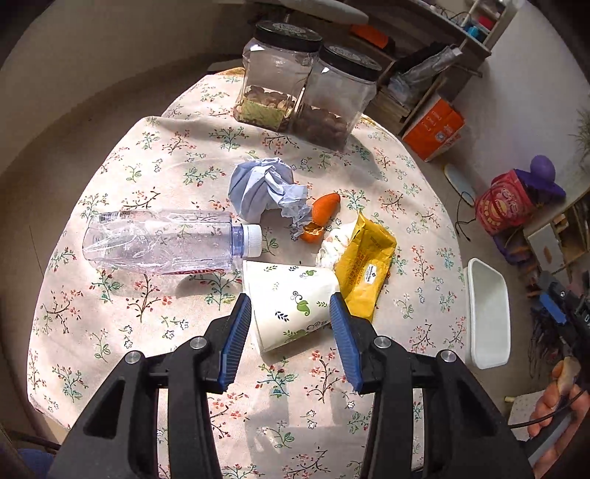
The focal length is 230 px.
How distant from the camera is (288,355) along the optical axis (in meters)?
0.205

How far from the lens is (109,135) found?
566mm

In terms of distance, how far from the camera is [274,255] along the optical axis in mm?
248

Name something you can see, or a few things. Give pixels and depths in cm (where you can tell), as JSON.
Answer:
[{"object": "yellow wrapper", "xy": [365, 265], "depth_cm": 25.0}, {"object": "clear plastic bottle", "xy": [159, 241]}, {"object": "floral tablecloth", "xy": [122, 306], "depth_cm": 17.6}, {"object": "bin", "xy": [489, 313]}, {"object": "paper cup", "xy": [291, 306], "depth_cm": 18.0}]

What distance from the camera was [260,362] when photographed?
19.6 cm

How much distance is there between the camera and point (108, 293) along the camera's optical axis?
17.5cm

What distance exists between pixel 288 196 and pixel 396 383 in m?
0.166

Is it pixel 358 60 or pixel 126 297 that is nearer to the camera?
pixel 126 297

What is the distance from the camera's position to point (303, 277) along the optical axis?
19.5 centimetres

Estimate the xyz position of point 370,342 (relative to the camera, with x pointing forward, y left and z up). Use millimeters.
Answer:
(79, -31, -38)

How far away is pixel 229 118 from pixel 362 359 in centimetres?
36.9

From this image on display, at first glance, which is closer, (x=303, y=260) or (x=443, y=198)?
(x=303, y=260)

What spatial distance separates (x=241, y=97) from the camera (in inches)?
11.29

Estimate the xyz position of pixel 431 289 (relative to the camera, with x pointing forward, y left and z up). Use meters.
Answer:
(0.289, -0.212, -0.068)

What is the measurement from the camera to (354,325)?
89mm

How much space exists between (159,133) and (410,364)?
380 millimetres

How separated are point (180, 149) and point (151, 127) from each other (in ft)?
0.280

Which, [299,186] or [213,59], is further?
[213,59]
